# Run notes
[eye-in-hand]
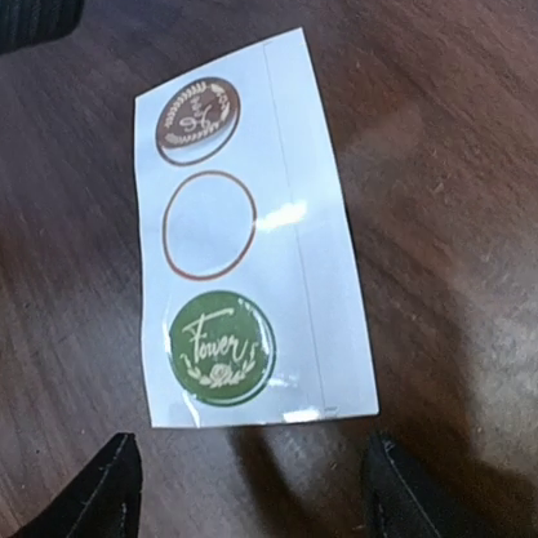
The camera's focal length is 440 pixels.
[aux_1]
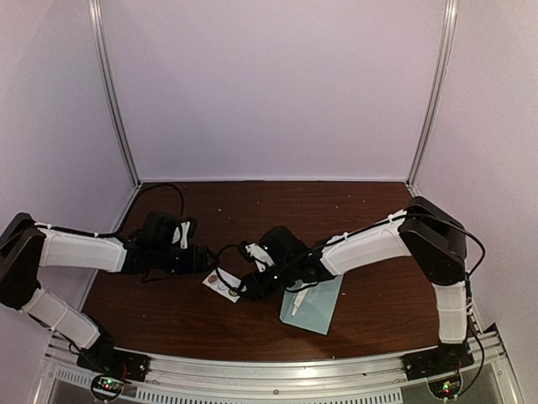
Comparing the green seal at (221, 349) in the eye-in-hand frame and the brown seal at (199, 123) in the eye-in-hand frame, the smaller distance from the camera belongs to the green seal.
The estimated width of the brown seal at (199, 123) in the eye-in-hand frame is 3.2 centimeters.
